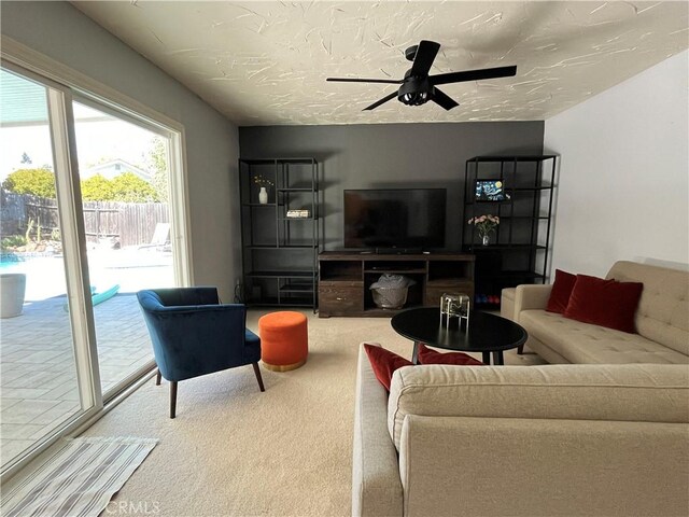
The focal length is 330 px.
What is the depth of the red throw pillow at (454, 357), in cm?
145.7
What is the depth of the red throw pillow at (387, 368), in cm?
125.4
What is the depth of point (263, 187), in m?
4.359
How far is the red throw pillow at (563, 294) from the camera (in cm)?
280.9
